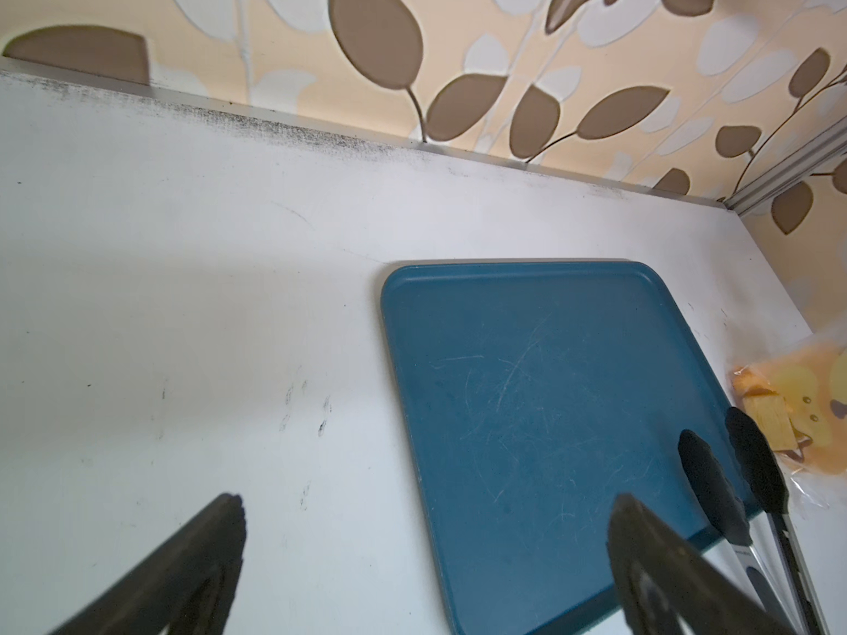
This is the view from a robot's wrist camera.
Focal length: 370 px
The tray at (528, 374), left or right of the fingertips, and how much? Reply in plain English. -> The lateral shift required before the jaws line up with the tray at (528, 374) is 9.0 centimeters to the right.
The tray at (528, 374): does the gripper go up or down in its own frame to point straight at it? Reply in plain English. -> In gripper coordinates, pointing straight at the tray at (528, 374) requires the gripper to move down.
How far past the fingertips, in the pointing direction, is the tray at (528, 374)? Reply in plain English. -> The forward distance from the fingertips along the gripper's axis to the tray at (528, 374) is 20.1 centimeters.
